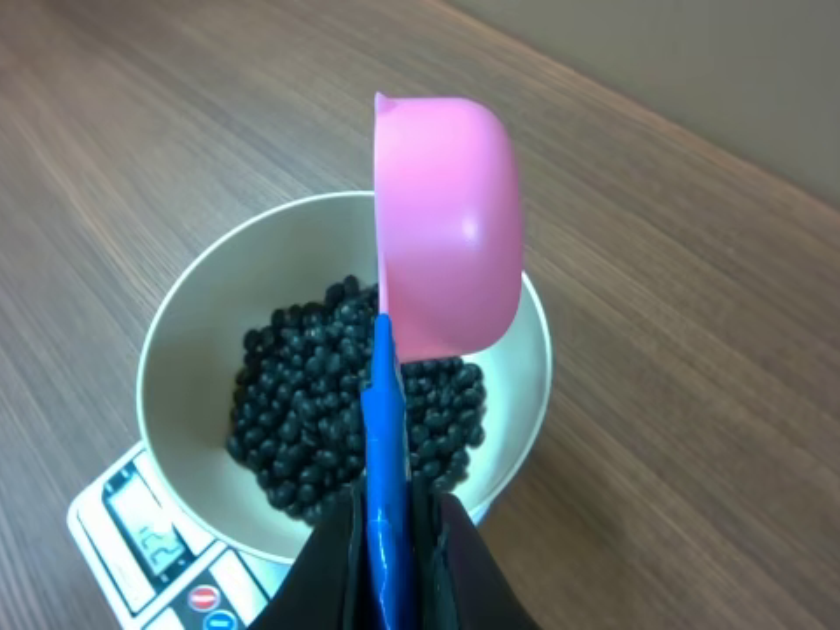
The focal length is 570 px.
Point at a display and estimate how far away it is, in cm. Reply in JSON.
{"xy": [151, 534], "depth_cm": 28.0}
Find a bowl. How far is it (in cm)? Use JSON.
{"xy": [272, 265], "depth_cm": 28.6}
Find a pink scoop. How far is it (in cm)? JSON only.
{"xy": [447, 177], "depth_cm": 12.7}
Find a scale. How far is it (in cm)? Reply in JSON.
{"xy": [179, 580], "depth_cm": 26.7}
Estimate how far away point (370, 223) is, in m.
0.279
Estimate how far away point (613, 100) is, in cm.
43.7
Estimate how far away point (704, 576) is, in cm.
26.5
